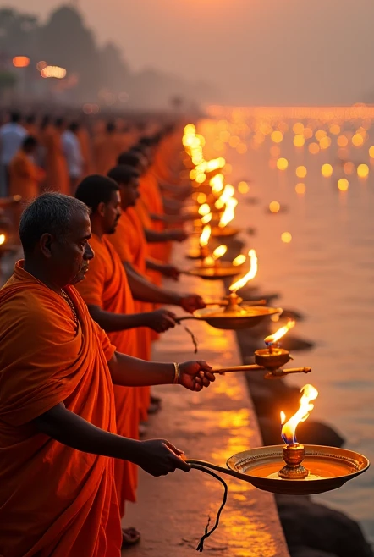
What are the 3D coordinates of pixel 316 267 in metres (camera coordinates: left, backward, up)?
(-2.14, -20.44, 0.19)

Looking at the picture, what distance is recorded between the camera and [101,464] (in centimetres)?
333

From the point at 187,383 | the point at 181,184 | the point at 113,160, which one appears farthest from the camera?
the point at 113,160

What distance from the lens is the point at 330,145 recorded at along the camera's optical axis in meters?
79.5

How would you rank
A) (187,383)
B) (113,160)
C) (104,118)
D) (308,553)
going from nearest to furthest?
(187,383)
(308,553)
(113,160)
(104,118)

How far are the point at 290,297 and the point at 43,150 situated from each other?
4546mm

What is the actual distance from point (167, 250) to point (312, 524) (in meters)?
4.69

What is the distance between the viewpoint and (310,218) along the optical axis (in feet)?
95.6

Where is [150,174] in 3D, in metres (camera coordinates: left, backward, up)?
(0.29, -9.70, 0.82)

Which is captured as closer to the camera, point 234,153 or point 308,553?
point 308,553

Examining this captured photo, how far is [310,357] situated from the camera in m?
12.9

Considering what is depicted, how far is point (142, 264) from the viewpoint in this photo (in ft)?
20.0

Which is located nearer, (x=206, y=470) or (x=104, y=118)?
(x=206, y=470)

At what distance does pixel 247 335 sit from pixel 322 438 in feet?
11.7

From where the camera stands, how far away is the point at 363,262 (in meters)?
21.0

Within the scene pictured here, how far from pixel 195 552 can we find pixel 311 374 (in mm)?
7675

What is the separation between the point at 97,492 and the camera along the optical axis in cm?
333

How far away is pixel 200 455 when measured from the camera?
6.14 metres

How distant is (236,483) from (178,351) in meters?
3.27

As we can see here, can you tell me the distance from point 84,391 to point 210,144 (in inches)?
2871

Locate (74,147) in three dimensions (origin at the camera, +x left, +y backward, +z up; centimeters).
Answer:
(163, -1773, 188)

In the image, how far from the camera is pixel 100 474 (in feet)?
10.9

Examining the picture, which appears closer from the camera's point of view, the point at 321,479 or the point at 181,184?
the point at 321,479
